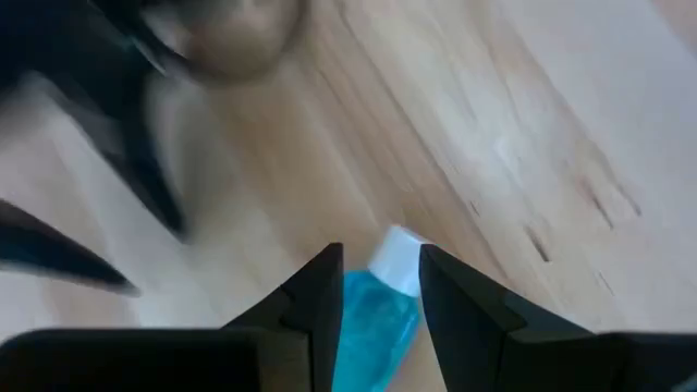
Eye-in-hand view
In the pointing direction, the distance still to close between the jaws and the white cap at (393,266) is 2.2 centimetres.
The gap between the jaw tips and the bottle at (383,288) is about 3.1 centimetres.
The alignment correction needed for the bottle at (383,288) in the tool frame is 0.3 centimetres to the right and 2.5 centimetres down.
